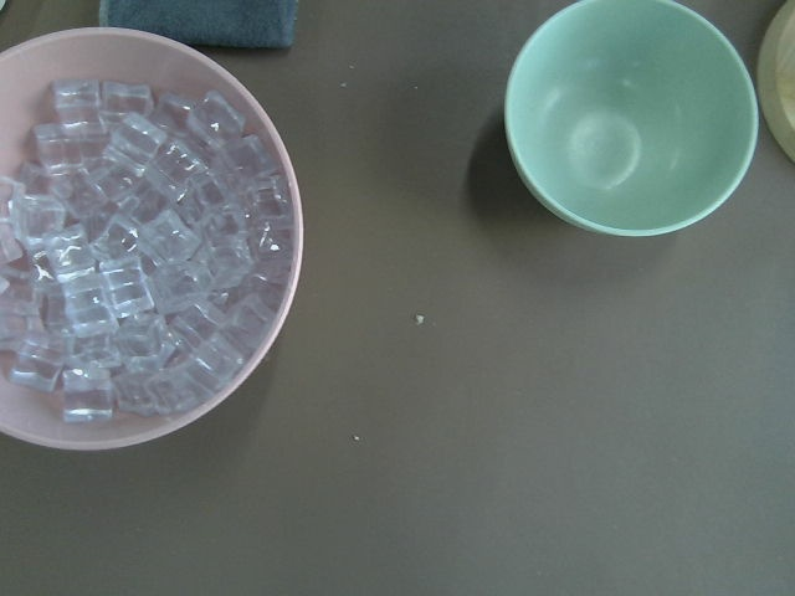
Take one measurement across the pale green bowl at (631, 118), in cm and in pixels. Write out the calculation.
Physical span ≈ 13.5 cm
Edges: (504, 118), (758, 118)
Span in pixels = 758 - 504 = 254 px
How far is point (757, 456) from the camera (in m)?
0.345
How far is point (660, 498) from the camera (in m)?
0.344
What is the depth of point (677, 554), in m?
0.341
